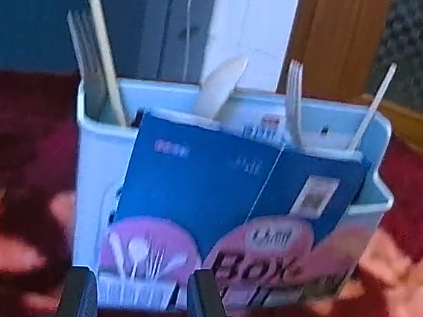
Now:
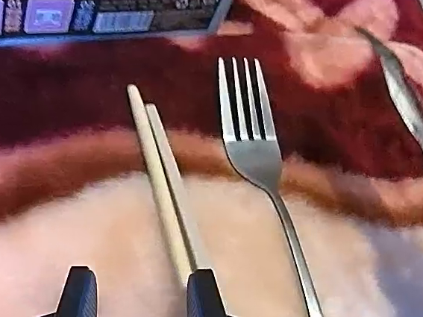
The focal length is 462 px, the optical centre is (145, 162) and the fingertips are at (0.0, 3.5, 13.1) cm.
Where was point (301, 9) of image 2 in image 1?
[395, 261]
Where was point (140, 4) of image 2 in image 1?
[297, 287]
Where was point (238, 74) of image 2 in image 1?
out of view
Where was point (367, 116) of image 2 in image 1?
out of view
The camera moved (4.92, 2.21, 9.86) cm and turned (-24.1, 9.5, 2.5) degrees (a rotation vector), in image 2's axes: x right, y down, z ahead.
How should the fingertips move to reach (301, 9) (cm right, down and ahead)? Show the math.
Same point in image 1: (395, 261)
Lens distortion: too large to triangulate
Depth ≈ 27.9 cm
Right of the camera ≈ 10.2 cm
Down from the camera ≈ -10.0 cm
Offset = (right, down, depth) - fingertips = (10.2, -10.0, 27.9) - (0.0, 3.5, 13.1) = (10.2, -13.5, 14.8) cm
Between the fingers? no
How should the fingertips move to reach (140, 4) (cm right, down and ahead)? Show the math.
Same point in image 1: (297, 287)
Lens distortion: too large to triangulate
Depth ≈ 18.7 cm
Right of the camera ≈ -0.2 cm
Down from the camera ≈ -6.6 cm
Offset = (right, down, depth) - fingertips = (-0.2, -6.6, 18.7) - (0.0, 3.5, 13.1) = (-0.2, -10.1, 5.6) cm
Between the fingers? no
